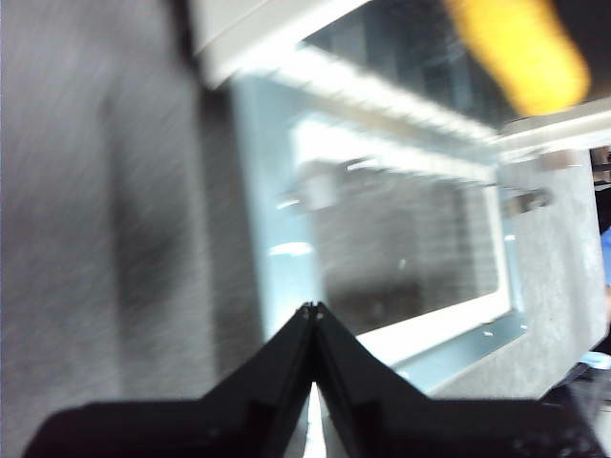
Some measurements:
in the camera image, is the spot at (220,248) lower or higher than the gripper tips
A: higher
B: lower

A

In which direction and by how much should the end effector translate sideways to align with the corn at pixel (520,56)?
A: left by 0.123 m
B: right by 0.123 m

B

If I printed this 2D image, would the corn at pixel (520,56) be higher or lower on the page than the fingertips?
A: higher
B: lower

A

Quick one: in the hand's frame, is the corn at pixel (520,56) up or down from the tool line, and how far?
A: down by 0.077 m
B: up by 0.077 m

B

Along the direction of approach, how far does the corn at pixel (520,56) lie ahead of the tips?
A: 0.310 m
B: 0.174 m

B

